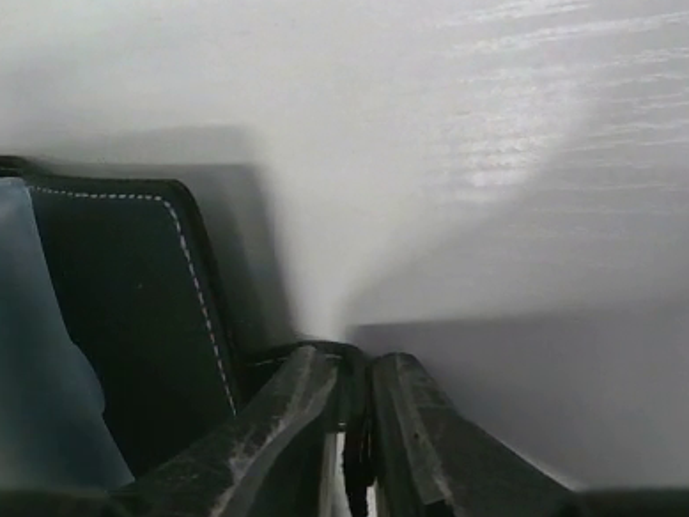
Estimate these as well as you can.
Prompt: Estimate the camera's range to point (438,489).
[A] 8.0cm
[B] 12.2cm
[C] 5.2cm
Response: A

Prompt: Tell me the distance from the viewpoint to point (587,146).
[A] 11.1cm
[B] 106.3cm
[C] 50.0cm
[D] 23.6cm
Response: A

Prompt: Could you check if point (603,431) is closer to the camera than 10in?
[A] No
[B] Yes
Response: B

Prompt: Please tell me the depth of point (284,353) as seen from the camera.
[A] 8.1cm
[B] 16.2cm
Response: B

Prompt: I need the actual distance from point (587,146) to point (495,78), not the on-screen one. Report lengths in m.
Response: 0.017m.

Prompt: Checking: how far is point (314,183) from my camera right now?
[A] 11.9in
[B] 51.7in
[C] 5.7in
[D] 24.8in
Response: C

